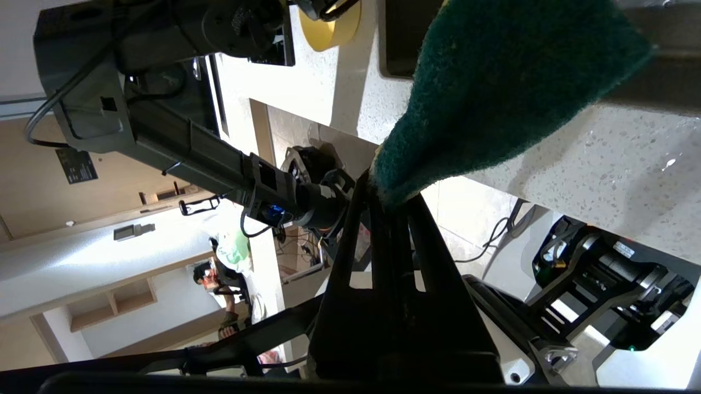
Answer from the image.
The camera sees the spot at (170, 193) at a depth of 3.4 metres.
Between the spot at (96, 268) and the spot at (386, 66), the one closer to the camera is the spot at (386, 66).
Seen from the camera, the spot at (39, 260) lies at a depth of 2.7 metres.
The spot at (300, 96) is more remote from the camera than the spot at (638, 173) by 0.5 metres.
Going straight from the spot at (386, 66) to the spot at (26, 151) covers 3.3 metres.
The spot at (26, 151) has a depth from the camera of 2.6 metres.
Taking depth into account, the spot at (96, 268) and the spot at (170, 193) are 0.9 metres apart.
